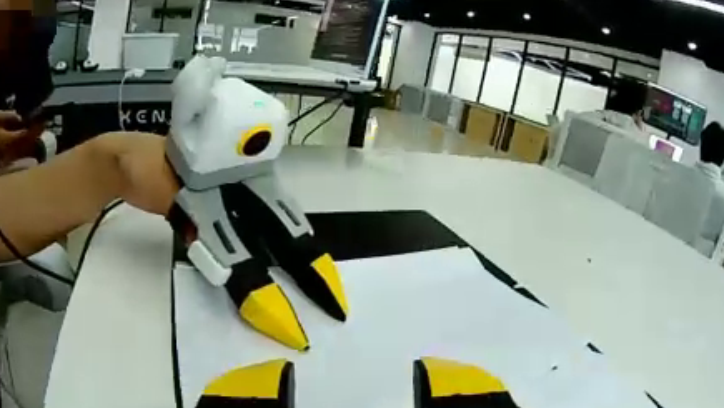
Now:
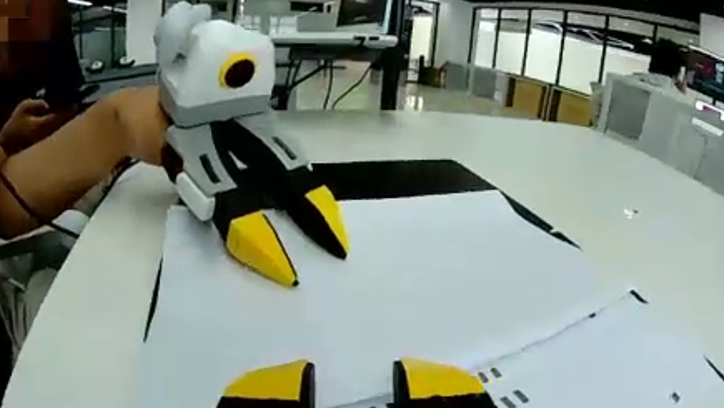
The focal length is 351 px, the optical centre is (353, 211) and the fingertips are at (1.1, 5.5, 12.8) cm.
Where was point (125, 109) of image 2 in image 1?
[127, 157]
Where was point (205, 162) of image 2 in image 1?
[219, 229]
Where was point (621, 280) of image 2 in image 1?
[580, 334]
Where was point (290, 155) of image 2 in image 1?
[293, 220]
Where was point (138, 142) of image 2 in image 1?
[143, 196]
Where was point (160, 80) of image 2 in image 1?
[170, 137]
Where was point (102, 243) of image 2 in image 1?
[104, 295]
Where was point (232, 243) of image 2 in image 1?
[247, 311]
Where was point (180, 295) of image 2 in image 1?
[197, 357]
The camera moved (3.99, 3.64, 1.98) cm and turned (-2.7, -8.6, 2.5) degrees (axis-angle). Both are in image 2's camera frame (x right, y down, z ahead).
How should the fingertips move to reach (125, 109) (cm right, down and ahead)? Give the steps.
In image 1: (127, 157)
Lens distortion: too large to triangulate
Depth by eye ~ 22.5 cm
Right of the camera ~ -17.9 cm
Down from the camera ~ -8.0 cm
Offset = (right, down, depth) - fingertips = (-17.9, -8.0, 22.5) - (1.1, 5.5, 12.8) = (-19.0, -13.5, 9.7) cm
Between the fingers? no
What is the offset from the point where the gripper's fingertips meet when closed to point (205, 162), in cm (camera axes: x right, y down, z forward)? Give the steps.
In image 1: (219, 229)
Lens distortion: small
With the camera's turn undone = (219, 229) rotated by (2.7, 8.6, -2.5) degrees = (277, 216)
Parallax in x = 277 - 205 = 72 px
Pixels from centre = 277 - 353 = -76 px
Depth = (focal length * move right - pixels from centre * move ahead) / parallax = (351 * 3.99 - (-76) * 1.98) / 72 = (1400.49 - (-150.48)) / 72 = 1550.97 / 72 = 21.5 cm
Right of the camera ~ -9.7 cm
Down from the camera ~ -3.2 cm
Offset = (right, down, depth) - fingertips = (-9.7, -3.2, 21.5) - (1.1, 5.5, 12.8) = (-10.8, -8.7, 8.7) cm
Between the fingers? no
